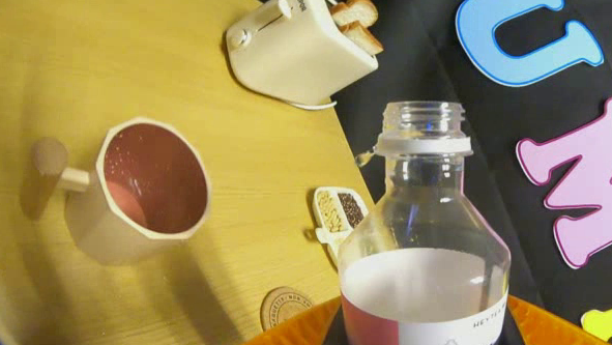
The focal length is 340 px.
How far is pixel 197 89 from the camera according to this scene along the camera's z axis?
415mm

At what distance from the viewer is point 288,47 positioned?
1.377 feet

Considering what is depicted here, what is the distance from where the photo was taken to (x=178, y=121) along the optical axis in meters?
0.364

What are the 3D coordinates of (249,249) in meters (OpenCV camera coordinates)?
(-0.064, 0.089, 0.346)

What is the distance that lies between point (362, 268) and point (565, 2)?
0.818 m

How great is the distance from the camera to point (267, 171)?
0.449 m

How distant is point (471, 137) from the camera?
632 mm

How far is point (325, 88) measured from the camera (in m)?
0.549

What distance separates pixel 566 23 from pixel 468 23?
0.230 meters

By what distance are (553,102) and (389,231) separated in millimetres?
666

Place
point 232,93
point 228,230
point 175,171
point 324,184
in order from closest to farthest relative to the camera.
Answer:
point 175,171
point 228,230
point 232,93
point 324,184

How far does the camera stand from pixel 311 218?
1.494ft

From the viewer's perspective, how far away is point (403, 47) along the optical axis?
699mm

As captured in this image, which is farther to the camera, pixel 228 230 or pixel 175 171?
pixel 228 230

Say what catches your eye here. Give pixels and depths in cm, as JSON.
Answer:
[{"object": "juice bottle", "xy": [424, 269], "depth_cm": 9.3}, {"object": "cream toaster", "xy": [302, 44], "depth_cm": 41.4}, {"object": "cup", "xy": [138, 190], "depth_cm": 22.9}, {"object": "round coaster", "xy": [285, 307], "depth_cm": 32.7}]

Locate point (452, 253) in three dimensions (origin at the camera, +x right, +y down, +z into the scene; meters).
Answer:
(0.042, 0.028, 0.092)

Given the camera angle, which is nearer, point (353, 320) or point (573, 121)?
point (353, 320)

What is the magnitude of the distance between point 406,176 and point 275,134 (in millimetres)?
419
